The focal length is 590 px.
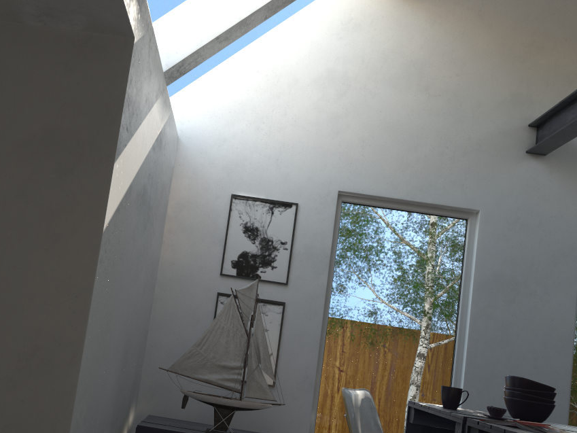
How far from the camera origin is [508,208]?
4.40 m

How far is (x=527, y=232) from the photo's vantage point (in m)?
4.37

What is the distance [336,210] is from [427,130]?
0.86m

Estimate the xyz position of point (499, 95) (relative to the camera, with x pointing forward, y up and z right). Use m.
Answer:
(4.57, 0.84, 1.48)

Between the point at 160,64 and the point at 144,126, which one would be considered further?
the point at 160,64

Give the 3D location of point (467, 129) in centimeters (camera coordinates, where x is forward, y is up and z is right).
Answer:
(450, 60, 125)

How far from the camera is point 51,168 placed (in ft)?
7.63

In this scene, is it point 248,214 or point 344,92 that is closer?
point 248,214

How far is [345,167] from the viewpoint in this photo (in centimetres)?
435

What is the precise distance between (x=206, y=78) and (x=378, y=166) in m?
1.38

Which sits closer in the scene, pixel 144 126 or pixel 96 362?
pixel 96 362

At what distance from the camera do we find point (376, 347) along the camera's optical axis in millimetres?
4187

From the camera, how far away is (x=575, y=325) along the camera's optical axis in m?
4.34

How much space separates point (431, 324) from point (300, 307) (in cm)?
92

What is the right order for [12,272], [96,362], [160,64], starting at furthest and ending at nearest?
[160,64], [96,362], [12,272]

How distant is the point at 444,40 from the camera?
4626 millimetres

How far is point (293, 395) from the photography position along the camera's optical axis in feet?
13.0

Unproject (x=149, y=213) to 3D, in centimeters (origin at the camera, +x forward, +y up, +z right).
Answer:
(341, 2, -80)

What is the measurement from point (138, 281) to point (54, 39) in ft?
4.56

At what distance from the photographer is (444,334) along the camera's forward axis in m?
4.26

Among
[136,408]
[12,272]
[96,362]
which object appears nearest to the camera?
[12,272]

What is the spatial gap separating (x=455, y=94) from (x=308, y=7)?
1218 millimetres

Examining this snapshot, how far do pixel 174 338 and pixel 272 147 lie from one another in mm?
1523
